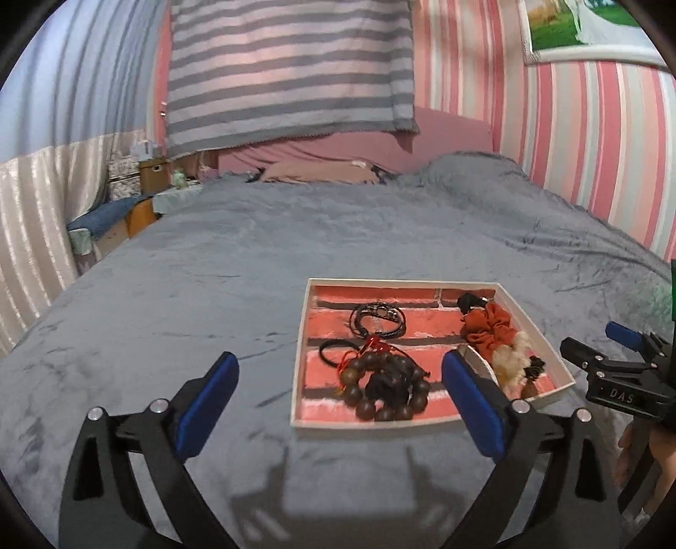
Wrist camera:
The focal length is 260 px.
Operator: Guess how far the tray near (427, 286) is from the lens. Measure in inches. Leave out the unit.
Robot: 15.9
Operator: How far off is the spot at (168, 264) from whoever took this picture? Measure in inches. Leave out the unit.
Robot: 18.8
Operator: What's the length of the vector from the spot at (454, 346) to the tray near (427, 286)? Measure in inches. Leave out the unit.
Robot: 4.6
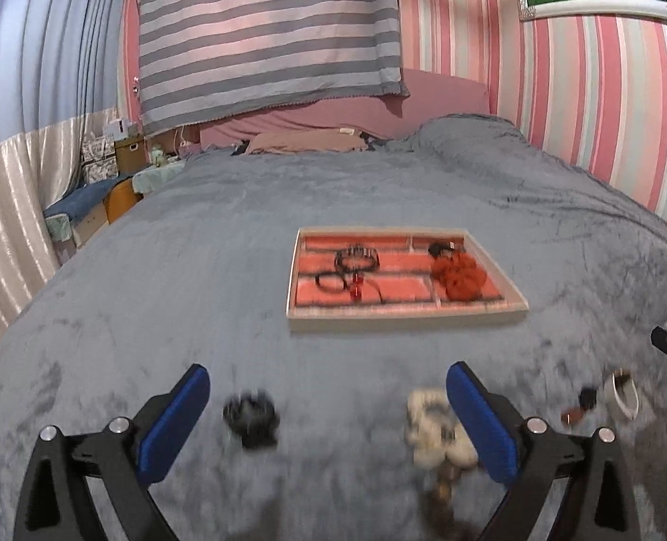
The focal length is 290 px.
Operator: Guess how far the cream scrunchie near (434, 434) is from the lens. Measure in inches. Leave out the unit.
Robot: 8.1
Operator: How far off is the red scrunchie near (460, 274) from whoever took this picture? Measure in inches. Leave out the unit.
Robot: 16.2
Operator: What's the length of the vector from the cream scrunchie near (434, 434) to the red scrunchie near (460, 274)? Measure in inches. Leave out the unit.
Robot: 10.5
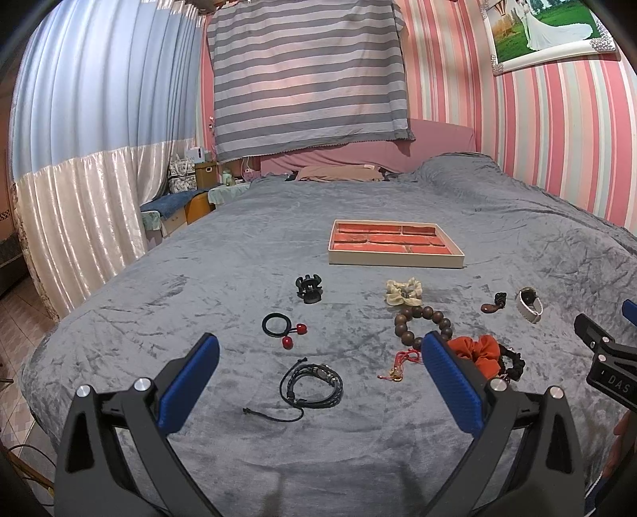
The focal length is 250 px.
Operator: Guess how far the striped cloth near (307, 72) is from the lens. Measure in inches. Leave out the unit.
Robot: 64.3
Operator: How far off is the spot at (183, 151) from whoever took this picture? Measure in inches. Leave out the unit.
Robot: 79.1
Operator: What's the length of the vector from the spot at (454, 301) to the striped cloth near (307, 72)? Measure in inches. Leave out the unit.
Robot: 83.2
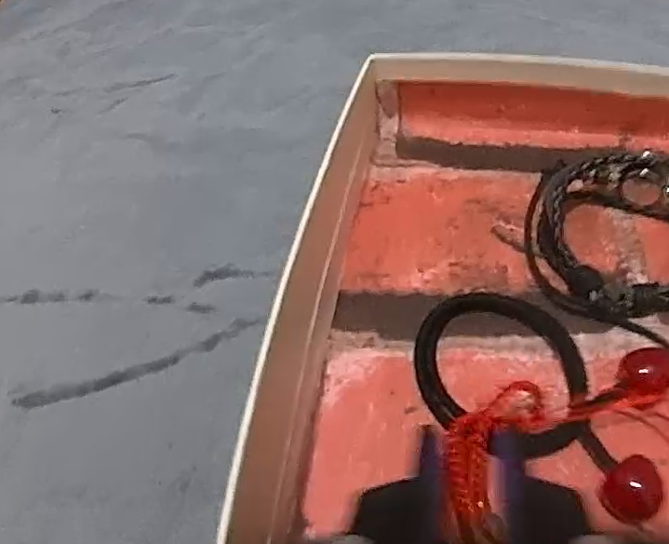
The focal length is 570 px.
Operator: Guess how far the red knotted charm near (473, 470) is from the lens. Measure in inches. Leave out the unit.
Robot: 4.8
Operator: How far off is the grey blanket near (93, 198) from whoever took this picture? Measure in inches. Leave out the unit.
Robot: 9.7
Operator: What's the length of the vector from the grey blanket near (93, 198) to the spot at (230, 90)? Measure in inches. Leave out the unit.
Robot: 3.7
